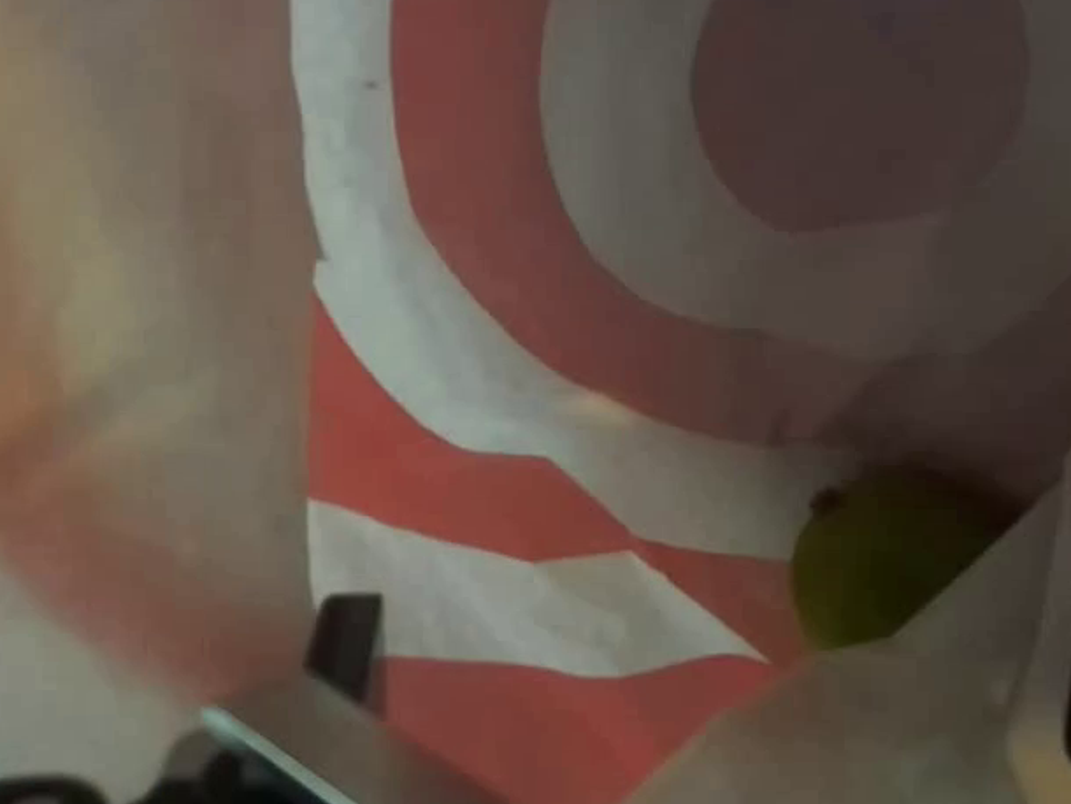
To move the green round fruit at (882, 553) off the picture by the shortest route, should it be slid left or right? right
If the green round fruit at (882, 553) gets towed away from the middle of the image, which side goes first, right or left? right
